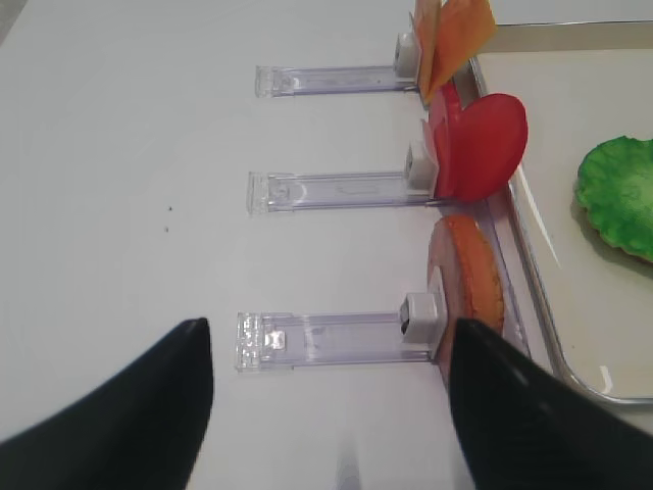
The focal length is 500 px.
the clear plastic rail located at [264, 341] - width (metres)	0.03
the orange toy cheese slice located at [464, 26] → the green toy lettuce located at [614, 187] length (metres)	0.17
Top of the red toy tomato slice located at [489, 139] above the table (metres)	0.07
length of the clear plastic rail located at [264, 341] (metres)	0.11
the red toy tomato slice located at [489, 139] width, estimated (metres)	0.05
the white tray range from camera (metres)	0.46
